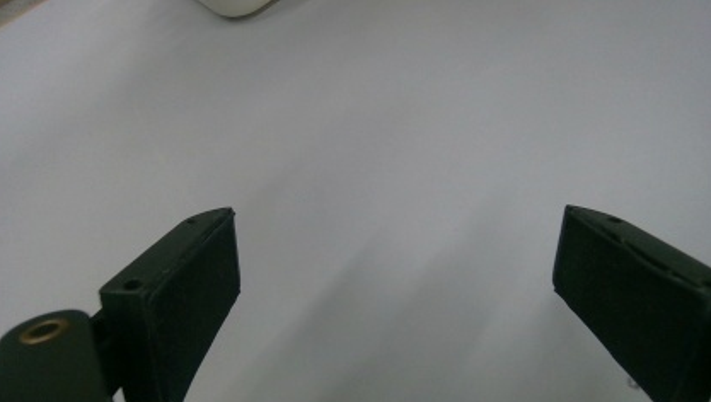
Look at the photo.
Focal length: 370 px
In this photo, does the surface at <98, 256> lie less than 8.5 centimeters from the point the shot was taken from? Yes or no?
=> no
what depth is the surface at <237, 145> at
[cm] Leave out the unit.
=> 18.1
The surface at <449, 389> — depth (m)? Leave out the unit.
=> 0.115
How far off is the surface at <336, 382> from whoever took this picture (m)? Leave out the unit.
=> 0.121
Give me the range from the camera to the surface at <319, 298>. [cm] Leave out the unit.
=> 13.6
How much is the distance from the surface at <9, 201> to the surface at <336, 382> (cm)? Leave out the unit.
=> 19.5
